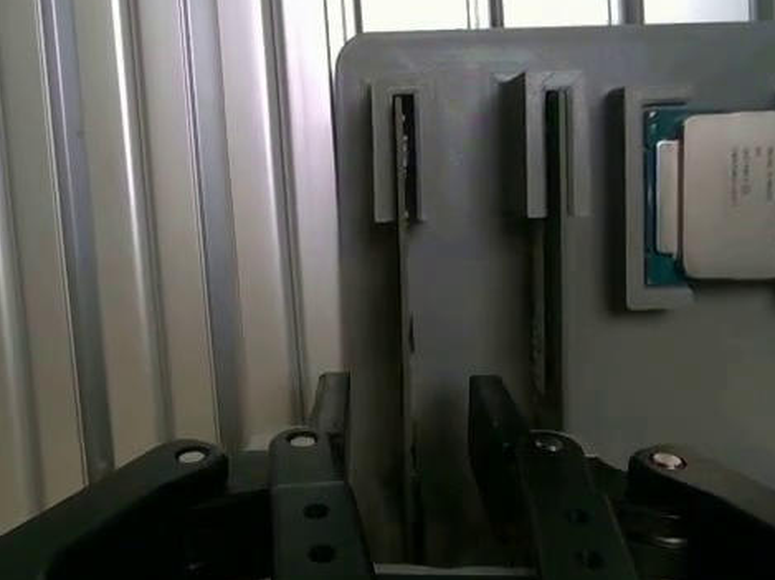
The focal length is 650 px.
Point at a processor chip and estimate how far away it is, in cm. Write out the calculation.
Position in the image: (755, 204)
Edges: (755, 113), (755, 278)
Apparent span = 278 - 113 = 165 px
True span: about 4.2 cm
Distance from the camera = focal length * true span / apparent span = 650 * 4.2 / 165 = 16.5 cm
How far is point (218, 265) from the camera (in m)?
0.19
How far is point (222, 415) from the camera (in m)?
0.19
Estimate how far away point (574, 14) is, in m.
0.18
